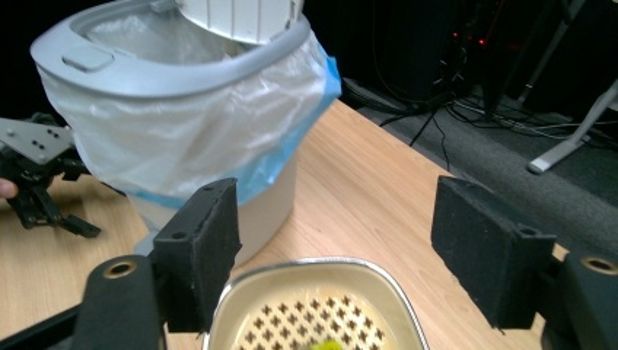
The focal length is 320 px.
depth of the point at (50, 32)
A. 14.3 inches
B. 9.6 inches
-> B
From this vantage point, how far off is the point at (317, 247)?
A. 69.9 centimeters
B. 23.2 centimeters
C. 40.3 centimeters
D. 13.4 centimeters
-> C
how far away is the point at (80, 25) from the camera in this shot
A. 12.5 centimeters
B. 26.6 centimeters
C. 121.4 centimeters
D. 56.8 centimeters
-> B
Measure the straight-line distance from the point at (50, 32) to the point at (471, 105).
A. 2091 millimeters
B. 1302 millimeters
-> A
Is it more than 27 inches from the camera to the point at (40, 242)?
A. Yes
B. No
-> B
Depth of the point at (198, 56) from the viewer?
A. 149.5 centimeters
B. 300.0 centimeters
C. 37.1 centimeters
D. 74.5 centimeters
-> C
